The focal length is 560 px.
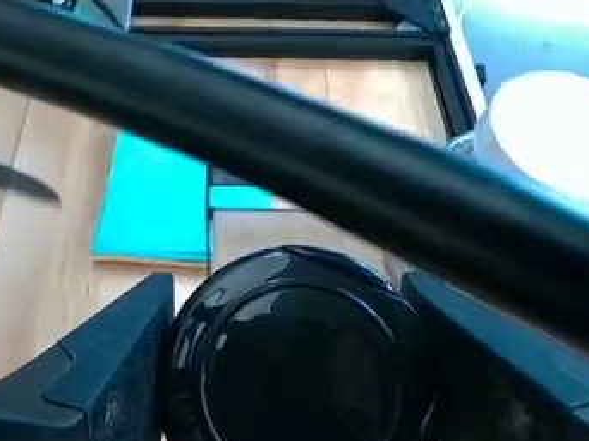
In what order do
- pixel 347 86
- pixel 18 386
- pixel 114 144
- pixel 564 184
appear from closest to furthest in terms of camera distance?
pixel 18 386 < pixel 564 184 < pixel 114 144 < pixel 347 86

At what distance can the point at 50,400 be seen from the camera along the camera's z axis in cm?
5.8

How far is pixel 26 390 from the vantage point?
0.060 meters

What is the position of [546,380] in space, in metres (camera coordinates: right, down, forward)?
(0.029, 0.018, 0.068)

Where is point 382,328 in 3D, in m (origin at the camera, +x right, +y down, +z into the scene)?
(0.013, 0.017, 0.088)

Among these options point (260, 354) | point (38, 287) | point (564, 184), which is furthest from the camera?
point (38, 287)

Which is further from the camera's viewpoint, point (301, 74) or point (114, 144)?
point (301, 74)

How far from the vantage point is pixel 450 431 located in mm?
87

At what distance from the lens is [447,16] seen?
0.545 m

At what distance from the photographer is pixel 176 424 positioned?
0.282 feet

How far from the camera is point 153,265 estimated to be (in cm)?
39.1

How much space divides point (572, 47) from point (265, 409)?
2058 millimetres

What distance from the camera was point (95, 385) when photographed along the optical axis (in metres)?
0.062

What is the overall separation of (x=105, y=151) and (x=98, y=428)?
0.407m

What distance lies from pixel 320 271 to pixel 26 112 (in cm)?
44.2

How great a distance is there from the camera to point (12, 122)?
443 mm

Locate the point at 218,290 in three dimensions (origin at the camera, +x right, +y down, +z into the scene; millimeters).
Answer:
(-12, 11, 89)

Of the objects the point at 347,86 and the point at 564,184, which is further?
the point at 347,86

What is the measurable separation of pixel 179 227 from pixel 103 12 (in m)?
0.227

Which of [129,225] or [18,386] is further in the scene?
[129,225]

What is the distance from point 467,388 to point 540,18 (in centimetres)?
209.9

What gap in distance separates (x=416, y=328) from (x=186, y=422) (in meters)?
0.039

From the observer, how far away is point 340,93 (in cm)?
50.4
